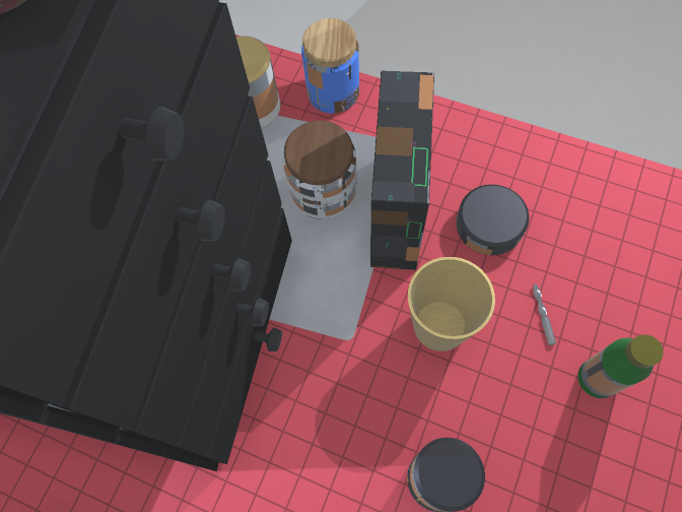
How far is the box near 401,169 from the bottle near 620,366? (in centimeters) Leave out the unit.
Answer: 29.1
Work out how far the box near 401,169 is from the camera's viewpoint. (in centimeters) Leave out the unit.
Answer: 65.1
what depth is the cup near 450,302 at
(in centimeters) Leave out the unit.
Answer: 78.4
